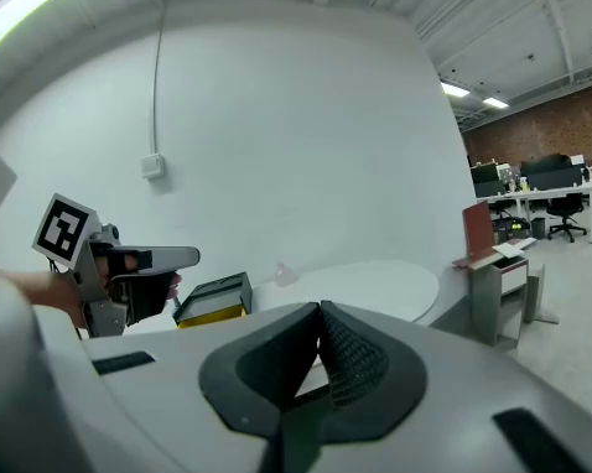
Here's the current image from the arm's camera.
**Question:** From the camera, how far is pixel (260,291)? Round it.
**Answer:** about 73 centimetres

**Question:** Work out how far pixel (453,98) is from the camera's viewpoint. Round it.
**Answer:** about 243 centimetres

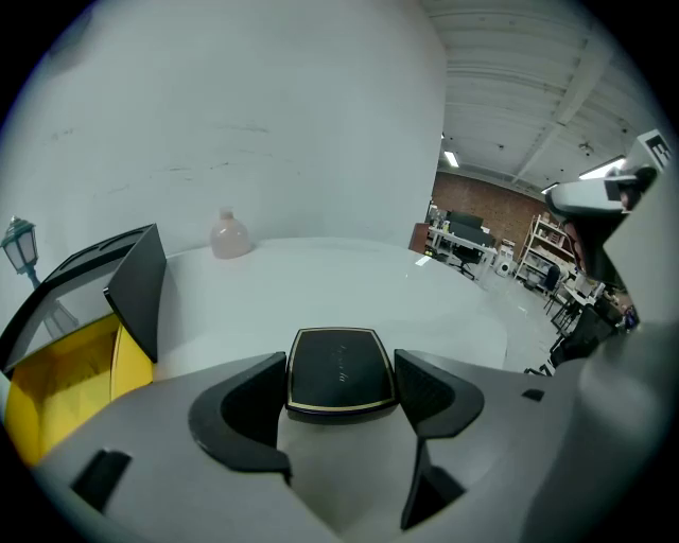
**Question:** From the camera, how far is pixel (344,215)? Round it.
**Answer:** about 61 centimetres

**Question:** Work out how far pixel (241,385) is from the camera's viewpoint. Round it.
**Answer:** about 6 centimetres

